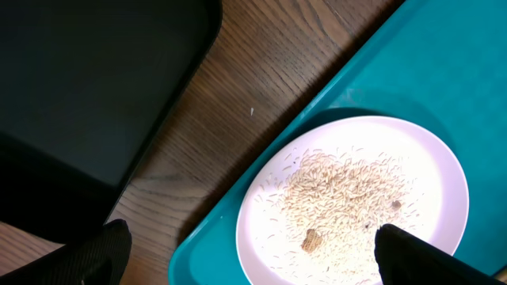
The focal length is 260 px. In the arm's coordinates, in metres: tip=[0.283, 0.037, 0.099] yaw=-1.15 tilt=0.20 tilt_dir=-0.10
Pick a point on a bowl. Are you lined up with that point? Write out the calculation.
Bowl: at (375, 134)
Going straight down, the gripper lands at: (240, 147)
Gap right in the picture ≈ 0.099 m
Gap up in the picture ≈ 0.013 m
Picture right, in the arm's axes = (cos(yaw), sin(yaw)) = (cos(-1.15), sin(-1.15)) = (0.408, -0.913)
Picture up, in the arm's axes = (-sin(yaw), cos(yaw)) = (0.913, 0.408)
Move = gap right · picture right + gap up · picture up = 0.099 · (0.408, -0.913) + 0.013 · (0.913, 0.408) = (0.052, -0.085) m
Goal = tip + move = (0.283, 0.037) + (0.052, -0.085) = (0.335, -0.048) m
Distance to move = √(0.052² + (-0.085)²) = 0.100 m
Lined up (within 0.02 m)? 0.100 ≥ 0.02, so no
